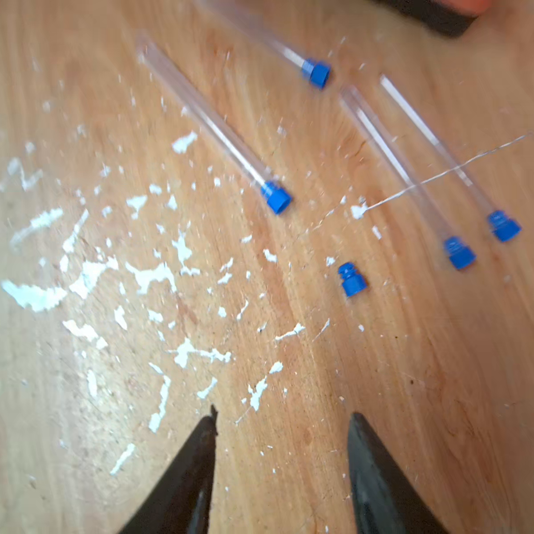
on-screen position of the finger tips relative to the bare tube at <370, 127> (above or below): below
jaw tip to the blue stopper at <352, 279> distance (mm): 130
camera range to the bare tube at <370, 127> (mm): 245
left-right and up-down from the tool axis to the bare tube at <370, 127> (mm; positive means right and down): [+70, -70]
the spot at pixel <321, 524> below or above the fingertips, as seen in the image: below
